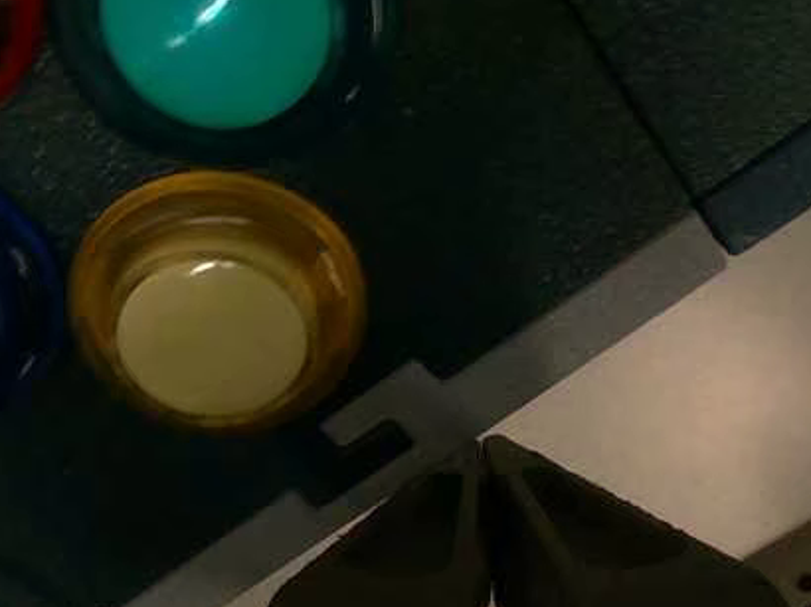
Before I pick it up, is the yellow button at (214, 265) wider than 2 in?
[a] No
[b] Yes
a
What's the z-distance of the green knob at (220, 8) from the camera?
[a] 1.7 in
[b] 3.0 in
b
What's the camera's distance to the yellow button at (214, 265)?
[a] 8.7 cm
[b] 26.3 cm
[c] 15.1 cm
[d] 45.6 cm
a
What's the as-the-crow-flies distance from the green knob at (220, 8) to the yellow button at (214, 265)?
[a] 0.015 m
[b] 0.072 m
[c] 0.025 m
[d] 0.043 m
c
